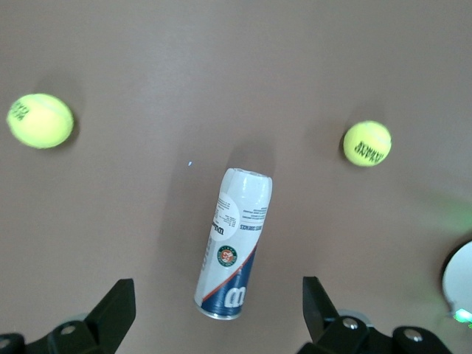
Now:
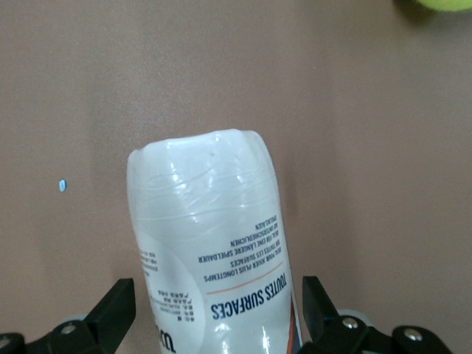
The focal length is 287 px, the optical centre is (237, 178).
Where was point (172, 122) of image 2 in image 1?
[240, 157]
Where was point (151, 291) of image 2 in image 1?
[221, 214]
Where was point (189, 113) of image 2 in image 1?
[248, 157]
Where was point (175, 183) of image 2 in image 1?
[245, 187]
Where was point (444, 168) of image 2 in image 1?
[331, 215]
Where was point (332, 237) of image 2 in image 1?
[279, 224]
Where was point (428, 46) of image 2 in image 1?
[344, 168]
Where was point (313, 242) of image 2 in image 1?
[271, 222]
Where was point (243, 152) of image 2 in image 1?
[266, 185]
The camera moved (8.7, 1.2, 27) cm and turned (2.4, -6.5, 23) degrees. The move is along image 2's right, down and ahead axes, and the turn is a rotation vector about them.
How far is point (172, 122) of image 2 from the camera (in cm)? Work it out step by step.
Match in image 1: (240, 157)
Lens distortion: small
Without the rotation = (240, 157) rotated by (-2.4, 6.5, -23) degrees = (266, 163)
Shift in x = 266 - 172 = 94 px
Pixels from centre = 266 - 237 = 29 px
Depth = (focal length * move right - pixels from centre * move ahead) / shift = (287 * 8.7 - 29 * 27) / 94 = (2496.9 - 783) / 94 = 1713.9 / 94 = 18.2 cm
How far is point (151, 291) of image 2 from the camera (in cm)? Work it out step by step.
Match in image 1: (221, 214)
Lens distortion: small
Without the rotation = (221, 214) rotated by (-2.4, 6.5, -23) degrees = (271, 223)
Shift in x = 271 - 151 = 120 px
Pixels from centre = 271 - 237 = 34 px
Depth = (focal length * move right - pixels from centre * move ahead) / shift = (287 * 8.7 - 34 * 27) / 120 = (2496.9 - 918) / 120 = 1578.9 / 120 = 13.2 cm
